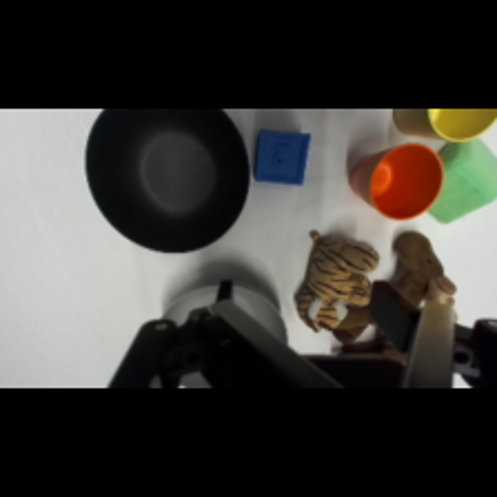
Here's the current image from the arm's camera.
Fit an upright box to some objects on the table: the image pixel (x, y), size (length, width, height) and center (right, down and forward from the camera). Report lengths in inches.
orange cup: [402, 183]; [3.1, 3.0, 3.1]; [6.6, -3.2, 12.8] in
tiger plush toy: [336, 282]; [5.0, 3.1, 2.9]; [4.6, 1.9, 14.4] in
black bowl: [176, 180]; [6.8, 6.4, 2.2]; [-3.5, -3.3, 12.9] in

